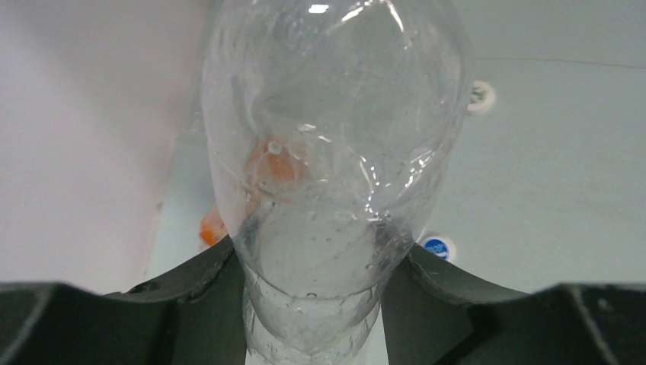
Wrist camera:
Question: Report the depth value at point (180, 225). Reply in plain English.
Answer: Around 58.0 cm.

Question: how much further is point (71, 118) than point (538, 112) from the cam
Reply in plain English.
Answer: 21.1 cm behind.

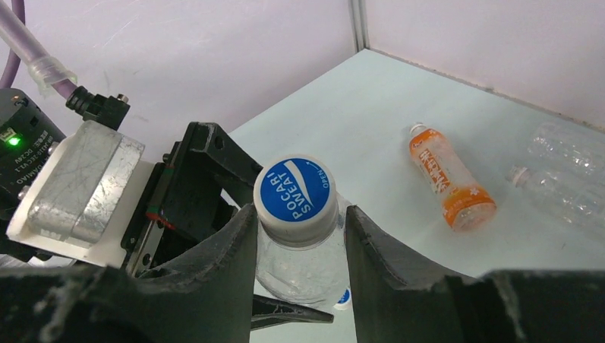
Question: Report the depth value at point (103, 128). Reply in plain English.
Answer: Around 12.8 cm.

Question: how much further is point (438, 252) than point (226, 274) from the cam
Reply in plain English.
Answer: 37.3 cm behind.

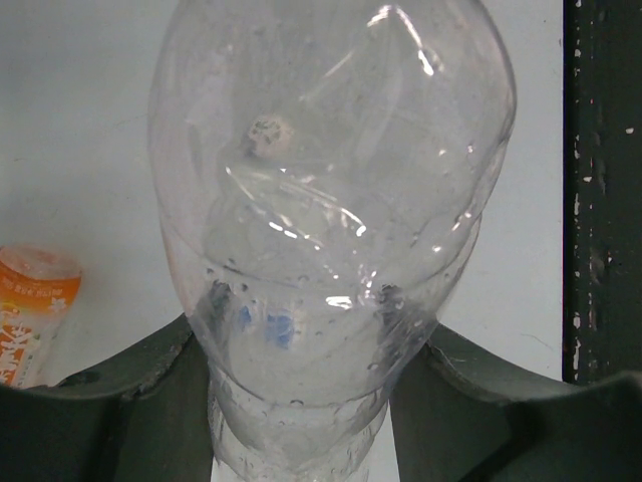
Question: Report the depth value at point (96, 280). Reply in plain English.
Answer: Around 38.2 cm.

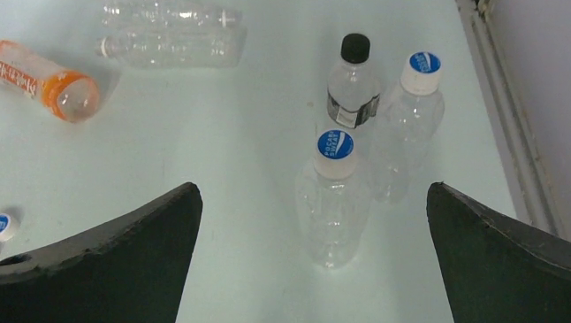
Question: Report the depth value at point (521, 301). Reply in plain English.
Answer: Around 7.8 cm.

